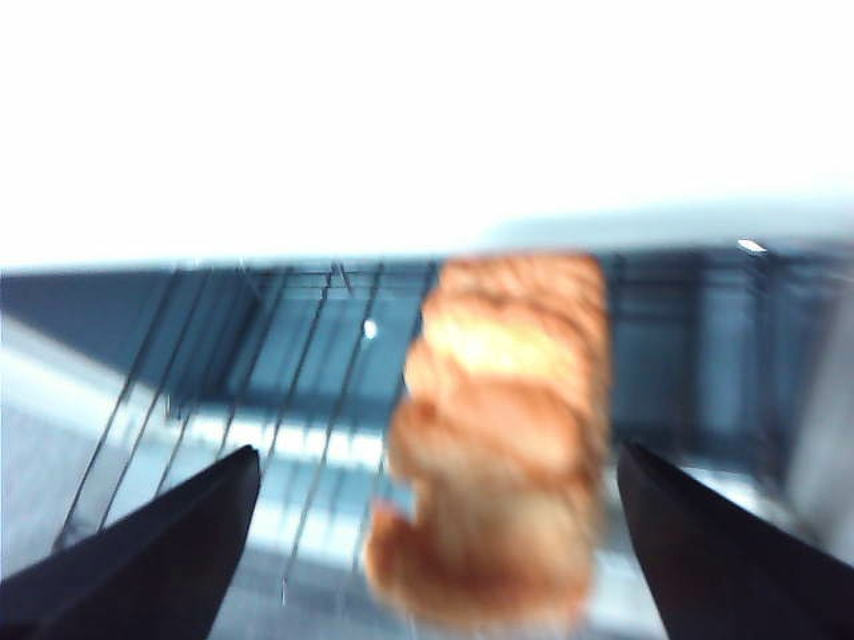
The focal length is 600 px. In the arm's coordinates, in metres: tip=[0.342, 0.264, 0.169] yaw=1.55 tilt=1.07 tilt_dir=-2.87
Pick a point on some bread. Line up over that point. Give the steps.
Bread: pixel (501, 440)
Going straight down, the gripper lands at: (478, 491)
Error right in the picture ≈ 0.007 m
Error up in the picture ≈ 0.011 m
Picture right, in the arm's axes = (cos(yaw), sin(yaw)) = (cos(1.55), sin(1.55)) = (0.021, 1.000)
Picture up, in the arm's axes = (-sin(yaw), cos(yaw)) = (-1.000, 0.021)
Move = error right * picture right + error up * picture up = 0.007 * (0.021, 1.000) + 0.011 * (-1.000, 0.021) = (-0.011, 0.007) m
New position = tip + move = (0.342, 0.264) + (-0.011, 0.007) = (0.331, 0.271) m
Distance to move = sqrt((-0.011)^2 + 0.007^2) = 0.013 m
Lined up before the move (within 0.02 m)? 0.013 < 0.02, so yes
